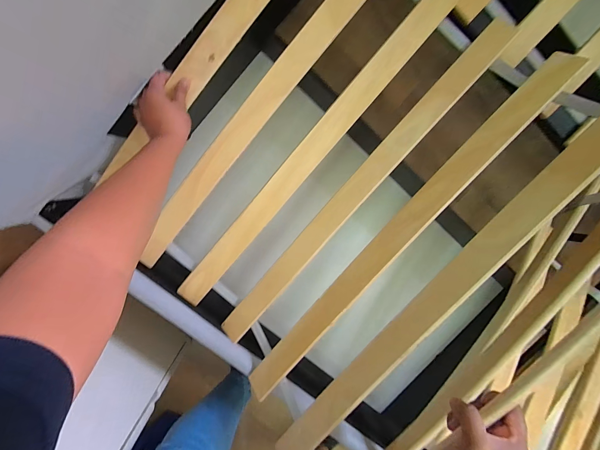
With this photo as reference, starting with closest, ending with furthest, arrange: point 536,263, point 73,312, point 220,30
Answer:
point 73,312 < point 220,30 < point 536,263

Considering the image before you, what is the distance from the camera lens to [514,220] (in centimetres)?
35.7

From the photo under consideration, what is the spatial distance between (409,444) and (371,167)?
0.471 meters

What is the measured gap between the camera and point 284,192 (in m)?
0.504

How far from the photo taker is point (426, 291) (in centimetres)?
40.5

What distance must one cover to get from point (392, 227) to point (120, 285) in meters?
0.381

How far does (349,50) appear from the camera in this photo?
31.00 inches

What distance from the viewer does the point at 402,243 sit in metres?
0.438

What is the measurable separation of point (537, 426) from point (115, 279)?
1.060 meters

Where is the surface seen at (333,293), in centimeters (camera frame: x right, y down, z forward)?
(5.8, 12.0, 48.4)

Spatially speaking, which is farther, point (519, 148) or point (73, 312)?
point (519, 148)

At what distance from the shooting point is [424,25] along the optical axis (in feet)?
1.484

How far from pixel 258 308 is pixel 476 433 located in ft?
1.238

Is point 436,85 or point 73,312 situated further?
point 436,85

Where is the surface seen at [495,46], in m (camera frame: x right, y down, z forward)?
(0.306, -0.279, 0.435)

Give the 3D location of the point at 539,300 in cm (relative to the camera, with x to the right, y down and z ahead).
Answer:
(35.7, 11.2, 41.5)

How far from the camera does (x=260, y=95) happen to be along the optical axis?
0.469 m

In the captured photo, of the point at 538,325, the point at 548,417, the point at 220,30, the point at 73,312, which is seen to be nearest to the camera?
the point at 73,312

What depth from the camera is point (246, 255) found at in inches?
30.49

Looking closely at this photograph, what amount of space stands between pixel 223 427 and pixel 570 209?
763 mm

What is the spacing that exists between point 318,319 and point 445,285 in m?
0.217

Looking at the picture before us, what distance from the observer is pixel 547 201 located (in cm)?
34.1

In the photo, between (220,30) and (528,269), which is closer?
(220,30)
